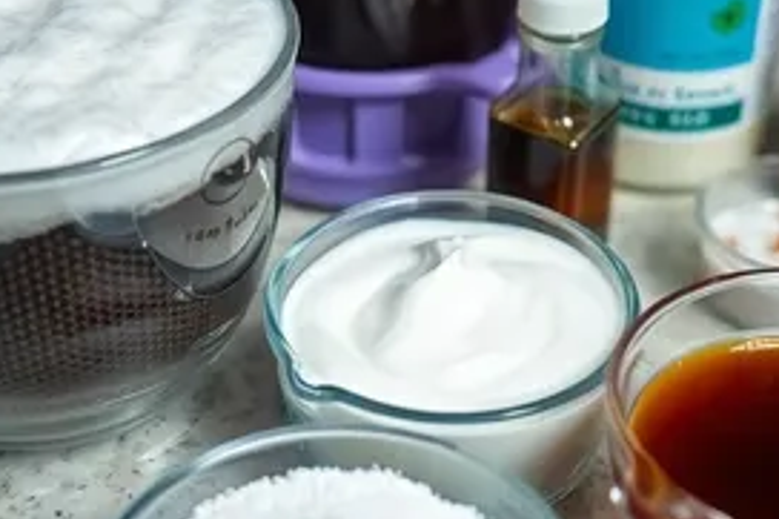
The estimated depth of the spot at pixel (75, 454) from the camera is 745 mm.
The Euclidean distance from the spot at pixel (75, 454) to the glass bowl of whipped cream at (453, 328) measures 107 mm.
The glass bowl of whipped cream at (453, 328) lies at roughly 722 mm from the camera.
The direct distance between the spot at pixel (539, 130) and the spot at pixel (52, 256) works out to 166 mm.
